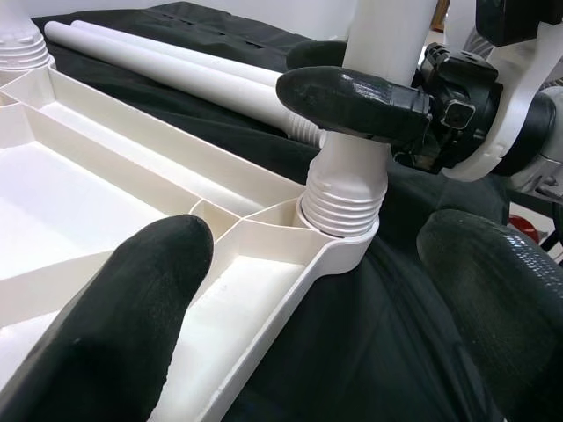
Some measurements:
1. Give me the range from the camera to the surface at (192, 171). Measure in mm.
It's about 258 mm away.
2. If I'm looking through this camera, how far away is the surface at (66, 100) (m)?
Around 0.276 m.
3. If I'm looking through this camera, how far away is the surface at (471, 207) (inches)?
11.1 in.
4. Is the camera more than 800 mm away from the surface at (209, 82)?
no
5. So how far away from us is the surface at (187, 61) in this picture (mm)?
About 342 mm from the camera.
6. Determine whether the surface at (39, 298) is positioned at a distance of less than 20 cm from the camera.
yes
